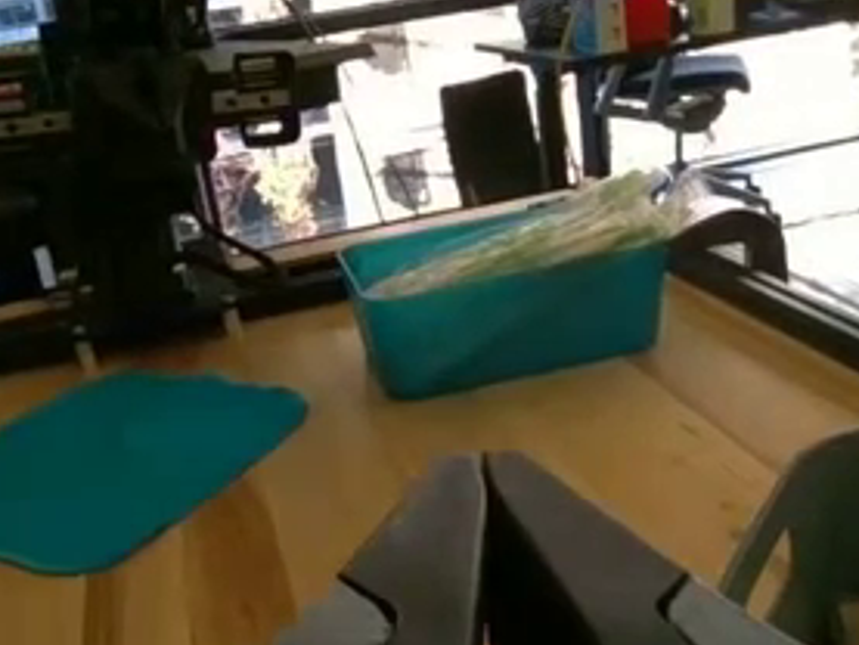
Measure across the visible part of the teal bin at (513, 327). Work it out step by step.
Physical size ≈ 17.9 cm
Edge pixels: (361, 326), (665, 266)
Apparent size = √((665 - 361)² + (326 - 266)²) = 310 px
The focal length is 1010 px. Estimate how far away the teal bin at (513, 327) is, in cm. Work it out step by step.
Depth = focal length × physical size / apparent size = 1010 × 17.9 / 310 = 58.3 cm
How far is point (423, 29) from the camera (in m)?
3.670
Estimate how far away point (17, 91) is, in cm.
55.1
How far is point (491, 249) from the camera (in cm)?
60.1
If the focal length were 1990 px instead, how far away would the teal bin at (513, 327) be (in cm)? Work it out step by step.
Depth = focal length × physical size / apparent size = 1990 × 17.9 / 310 = 114.9 cm
